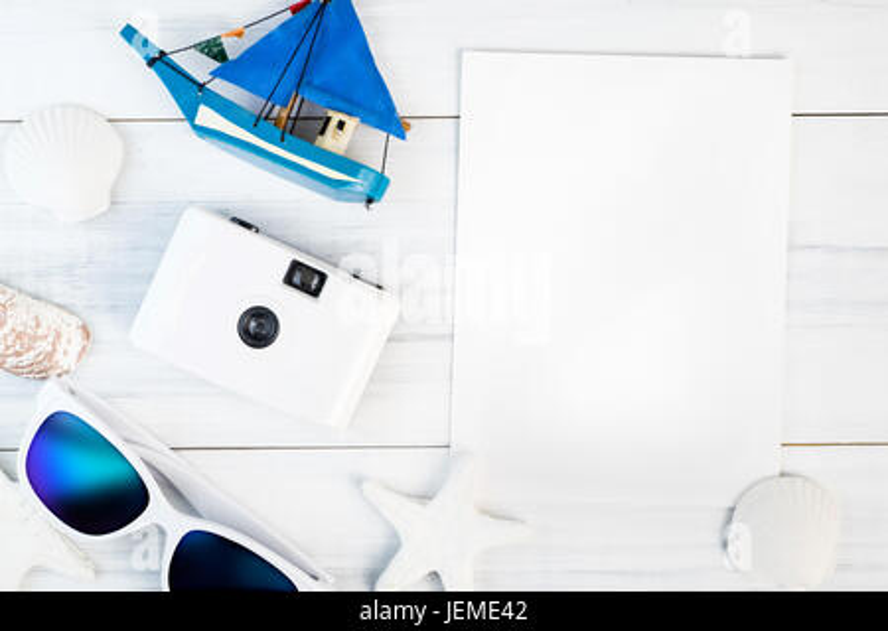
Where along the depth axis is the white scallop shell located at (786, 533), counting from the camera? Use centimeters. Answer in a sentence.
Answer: The camera is separated from the white scallop shell located at (786, 533) by 55.3 cm.
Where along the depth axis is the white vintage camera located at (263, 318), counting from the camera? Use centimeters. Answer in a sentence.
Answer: The camera is separated from the white vintage camera located at (263, 318) by 53.1 cm.
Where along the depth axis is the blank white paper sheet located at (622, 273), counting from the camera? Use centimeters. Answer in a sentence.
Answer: The camera is separated from the blank white paper sheet located at (622, 273) by 55.9 cm.
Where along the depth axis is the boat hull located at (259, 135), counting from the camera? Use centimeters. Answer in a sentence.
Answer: The camera is separated from the boat hull located at (259, 135) by 52.3 cm.
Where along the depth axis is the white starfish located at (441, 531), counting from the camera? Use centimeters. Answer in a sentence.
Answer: The camera is separated from the white starfish located at (441, 531) by 55.4 cm.
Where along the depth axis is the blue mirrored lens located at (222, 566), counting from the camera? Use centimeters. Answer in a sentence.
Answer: The camera is separated from the blue mirrored lens located at (222, 566) by 55.0 cm.
